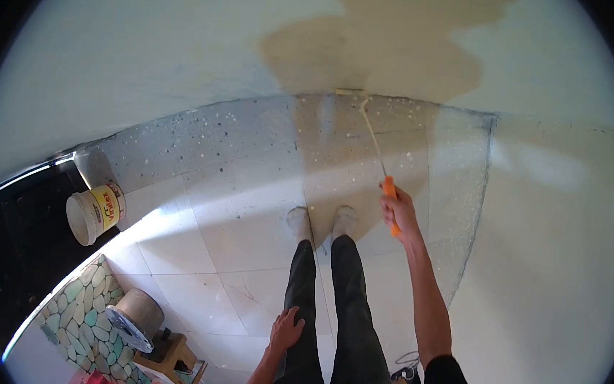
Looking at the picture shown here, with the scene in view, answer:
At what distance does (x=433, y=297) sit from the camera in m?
0.352

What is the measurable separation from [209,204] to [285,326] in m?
0.764

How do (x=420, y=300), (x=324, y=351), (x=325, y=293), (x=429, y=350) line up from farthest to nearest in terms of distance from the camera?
(x=325, y=293)
(x=324, y=351)
(x=420, y=300)
(x=429, y=350)

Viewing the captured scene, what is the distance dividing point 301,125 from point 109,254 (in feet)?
5.736

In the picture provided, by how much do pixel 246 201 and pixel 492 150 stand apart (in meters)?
1.318

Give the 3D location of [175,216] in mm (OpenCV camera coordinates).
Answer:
(-740, 122, 1084)

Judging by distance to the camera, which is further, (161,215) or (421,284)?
(161,215)

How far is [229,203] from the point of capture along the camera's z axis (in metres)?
1.050

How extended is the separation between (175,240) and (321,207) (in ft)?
2.918

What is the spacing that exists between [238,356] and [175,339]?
57.6 cm

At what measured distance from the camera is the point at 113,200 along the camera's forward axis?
38.05 inches

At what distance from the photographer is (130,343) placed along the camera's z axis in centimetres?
104.1

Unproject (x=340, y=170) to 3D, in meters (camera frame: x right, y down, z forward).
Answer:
(0.145, -0.096, 0.969)

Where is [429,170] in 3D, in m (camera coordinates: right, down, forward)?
(0.591, -0.114, 0.956)

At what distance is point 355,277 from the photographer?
701 mm

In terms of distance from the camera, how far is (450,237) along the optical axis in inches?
41.31

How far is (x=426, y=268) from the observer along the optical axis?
38.9 centimetres

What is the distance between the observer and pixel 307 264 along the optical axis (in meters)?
0.867

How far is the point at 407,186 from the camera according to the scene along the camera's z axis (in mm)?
984

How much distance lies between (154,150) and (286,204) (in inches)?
31.55

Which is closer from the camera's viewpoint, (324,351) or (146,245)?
(324,351)

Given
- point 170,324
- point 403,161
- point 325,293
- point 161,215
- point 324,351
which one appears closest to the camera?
point 324,351

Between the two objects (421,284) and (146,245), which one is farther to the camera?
(146,245)
